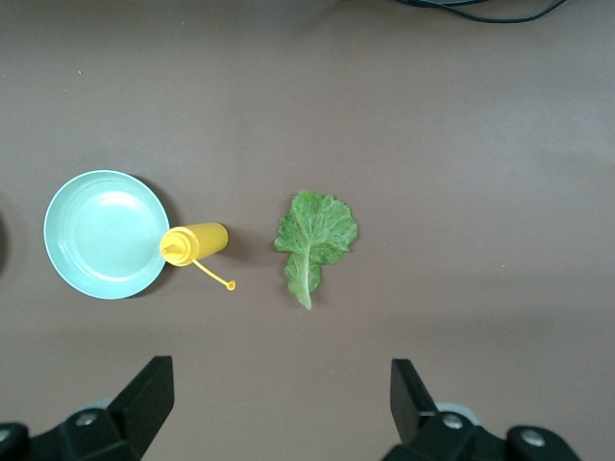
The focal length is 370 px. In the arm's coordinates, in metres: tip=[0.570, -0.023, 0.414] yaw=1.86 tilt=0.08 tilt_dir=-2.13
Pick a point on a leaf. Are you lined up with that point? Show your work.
Leaf: at (317, 230)
Spot straight below the gripper: (314, 257)
Offset right in the picture ≈ 0.006 m
Offset up in the picture ≈ 0.040 m
Picture right, in the arm's axes = (cos(yaw), sin(yaw)) = (cos(1.86), sin(1.86)) = (-0.285, 0.958)
Picture up, in the arm's axes = (-sin(yaw), cos(yaw)) = (-0.958, -0.285)
Move = offset right × picture right + offset up × picture up = 0.006 × (-0.285, 0.958) + 0.040 × (-0.958, -0.285) = (-0.040, -0.006) m
Target = tip + move = (0.570, -0.023) + (-0.040, -0.006) = (0.530, -0.029) m
Distance to move = √((-0.040)² + (-0.006)²) = 0.040 m
Lined up (within 0.02 m)? 0.040 ≥ 0.02, so no
